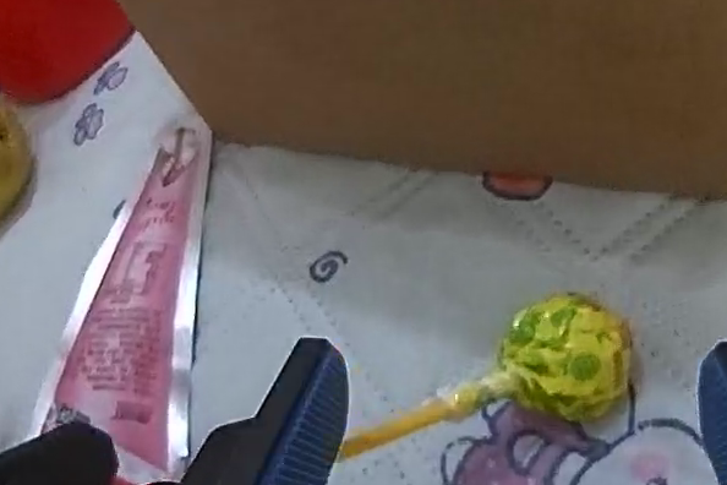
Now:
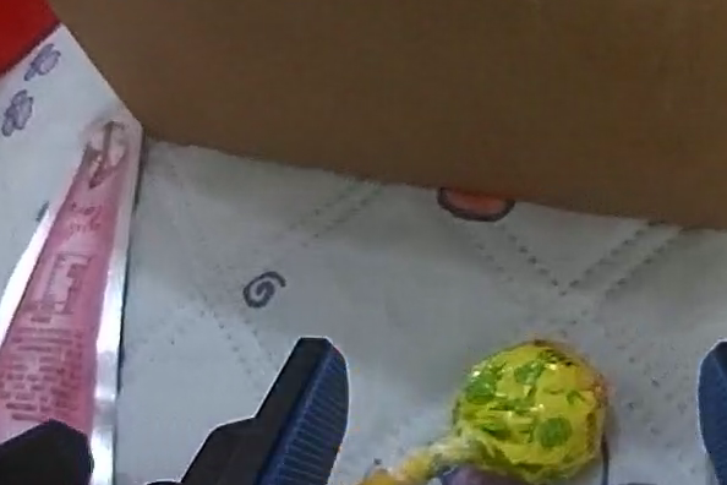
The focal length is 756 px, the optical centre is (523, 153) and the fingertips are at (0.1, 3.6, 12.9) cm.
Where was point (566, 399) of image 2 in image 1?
[595, 337]
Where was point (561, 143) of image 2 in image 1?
[587, 125]
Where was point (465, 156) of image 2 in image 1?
[505, 142]
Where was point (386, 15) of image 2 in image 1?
[435, 15]
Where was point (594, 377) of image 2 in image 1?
[620, 321]
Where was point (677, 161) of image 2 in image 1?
[686, 137]
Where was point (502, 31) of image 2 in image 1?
[532, 24]
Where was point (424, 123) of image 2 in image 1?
[469, 111]
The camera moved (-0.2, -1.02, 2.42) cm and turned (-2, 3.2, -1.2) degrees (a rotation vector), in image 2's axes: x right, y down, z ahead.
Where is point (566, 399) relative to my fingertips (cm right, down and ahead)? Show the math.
Match in image 1: (595, 337)
Lens distortion: small
Corrected for the turn = (595, 337) rotated by (2, -3.2, 1.2) degrees = (549, 310)
Disparity in y = 310 - 399 = -89 px
Pixels from centre = 310 - 153 = 157 px
Depth = (focal length × move down - pixels from centre × move ahead) / disparity = (756 × (-1.02) - 157 × 2.42) / (-89) = (-771.12 - 379.94) / (-89) = -1151.06 / (-89) = 12.9 cm
Right of the camera ≈ 0.8 cm
Down from the camera ≈ 4.4 cm
Offset = (right, down, depth) - fingertips = (0.8, 4.4, 12.9) - (0.1, 3.6, 12.9) = (0.7, 0.8, 0.0) cm
Would the fingertips close on that exact spot? yes
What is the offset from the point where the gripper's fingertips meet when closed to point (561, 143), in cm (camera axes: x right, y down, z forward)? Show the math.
Match in image 1: (587, 125)
Lens distortion: small
Corrected for the turn = (587, 125) rotated by (2, -3.2, 1.2) degrees = (546, 100)
Disparity in y = 100 - 143 = -43 px
Pixels from centre = 100 - 153 = -53 px
Depth = (focal length × move down - pixels from centre × move ahead) / disparity = (756 × (-1.02) - (-53) × 2.42) / (-43) = (-771.12 - (-128.26)) / (-43) = -642.86 / (-43) = 15.0 cm
Right of the camera = (x - centre x) × depth / focal length = (561 - 523) × 15.0 / 756 = 0.8 cm
Down from the camera = (y - centre y) × depth / focal length = (143 - 153) × 15.0 / 756 = -0.2 cm
Offset = (right, down, depth) - fingertips = (0.8, -0.2, 15.0) - (0.1, 3.6, 12.9) = (0.7, -3.8, 2.1) cm
Would the fingertips close on that exact spot? no
